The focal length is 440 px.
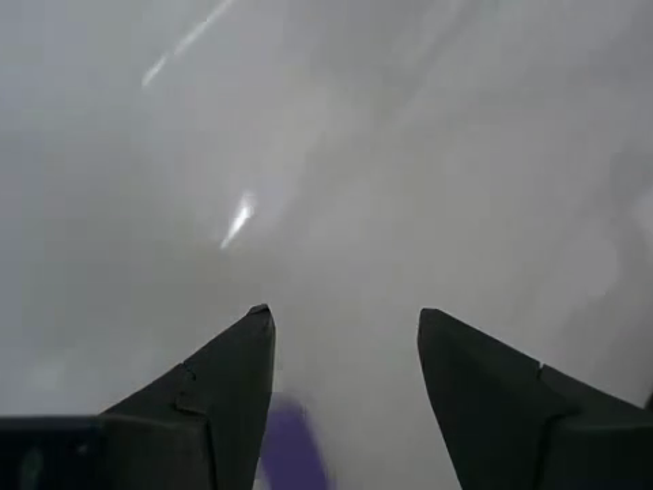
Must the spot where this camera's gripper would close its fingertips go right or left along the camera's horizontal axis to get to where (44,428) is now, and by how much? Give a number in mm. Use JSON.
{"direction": "left", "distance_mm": 28}

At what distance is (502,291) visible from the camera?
0.239m

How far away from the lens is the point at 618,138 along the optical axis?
0.269 metres

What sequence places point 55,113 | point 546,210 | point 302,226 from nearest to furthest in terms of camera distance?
1. point 55,113
2. point 302,226
3. point 546,210

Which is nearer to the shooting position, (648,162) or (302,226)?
(302,226)

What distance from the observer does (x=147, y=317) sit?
168 millimetres

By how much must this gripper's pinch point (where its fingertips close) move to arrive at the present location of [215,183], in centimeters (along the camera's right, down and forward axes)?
(-5.0, -4.5, 6.6)

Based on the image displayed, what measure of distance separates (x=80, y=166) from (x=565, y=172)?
24.4cm

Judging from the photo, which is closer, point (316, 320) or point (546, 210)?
point (316, 320)

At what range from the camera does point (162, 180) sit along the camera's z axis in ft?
0.551

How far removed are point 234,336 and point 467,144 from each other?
7.00 inches

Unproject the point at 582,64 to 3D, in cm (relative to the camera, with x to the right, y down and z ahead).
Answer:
(14.5, -10.2, 25.4)

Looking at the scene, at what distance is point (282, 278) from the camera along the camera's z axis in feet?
0.621

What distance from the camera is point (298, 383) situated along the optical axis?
19.5cm

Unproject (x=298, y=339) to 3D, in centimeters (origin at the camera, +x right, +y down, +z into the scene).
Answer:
(-1.3, 4.2, 19.4)

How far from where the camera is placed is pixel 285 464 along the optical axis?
0.618 feet

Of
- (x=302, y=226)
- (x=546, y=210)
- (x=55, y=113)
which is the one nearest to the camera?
(x=55, y=113)

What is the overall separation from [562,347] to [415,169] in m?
0.142

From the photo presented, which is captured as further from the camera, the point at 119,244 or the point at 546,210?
the point at 546,210

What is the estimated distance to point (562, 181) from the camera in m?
0.252

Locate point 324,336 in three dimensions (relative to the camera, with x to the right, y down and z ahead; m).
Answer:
(-0.001, 0.041, 0.199)

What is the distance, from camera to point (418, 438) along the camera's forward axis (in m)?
0.222

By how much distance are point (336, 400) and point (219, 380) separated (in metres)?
0.146

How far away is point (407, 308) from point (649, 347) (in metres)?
0.190

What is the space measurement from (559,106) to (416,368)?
164 mm

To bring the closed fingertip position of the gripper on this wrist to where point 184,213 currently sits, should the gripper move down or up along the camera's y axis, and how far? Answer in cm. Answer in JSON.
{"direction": "up", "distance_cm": 3.3}

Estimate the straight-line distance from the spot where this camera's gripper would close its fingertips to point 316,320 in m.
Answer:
0.088
